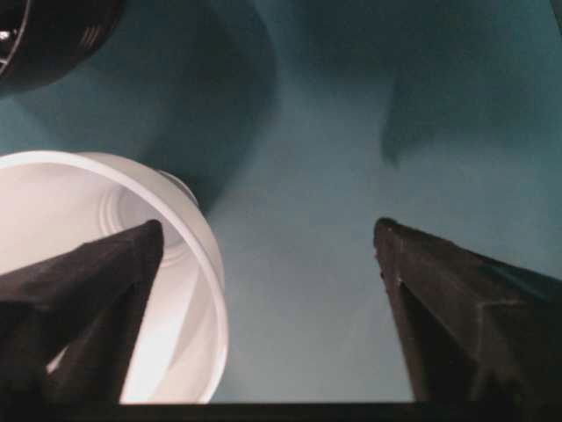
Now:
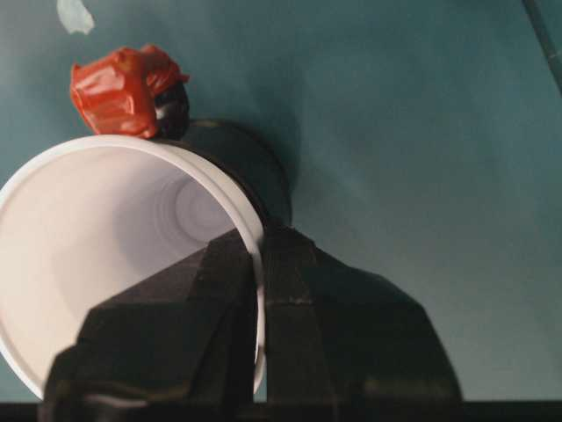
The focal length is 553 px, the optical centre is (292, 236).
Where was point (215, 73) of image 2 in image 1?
out of view
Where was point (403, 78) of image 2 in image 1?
out of view
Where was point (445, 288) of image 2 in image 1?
[344, 112]
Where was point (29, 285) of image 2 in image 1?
out of view
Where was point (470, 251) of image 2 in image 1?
[375, 58]
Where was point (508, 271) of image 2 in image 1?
[425, 88]
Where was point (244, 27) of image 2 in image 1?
out of view
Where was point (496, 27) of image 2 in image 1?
out of view
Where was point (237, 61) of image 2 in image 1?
out of view
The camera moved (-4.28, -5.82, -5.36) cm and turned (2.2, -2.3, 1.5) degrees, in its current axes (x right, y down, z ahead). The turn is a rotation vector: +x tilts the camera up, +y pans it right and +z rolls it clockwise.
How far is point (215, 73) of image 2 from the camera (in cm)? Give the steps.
Match in image 1: out of view, so can't triangulate
Depth by eye ≈ 22.0 cm
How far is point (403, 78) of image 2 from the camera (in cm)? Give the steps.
Match in image 1: out of view, so can't triangulate
Depth by eye ≈ 21.4 cm
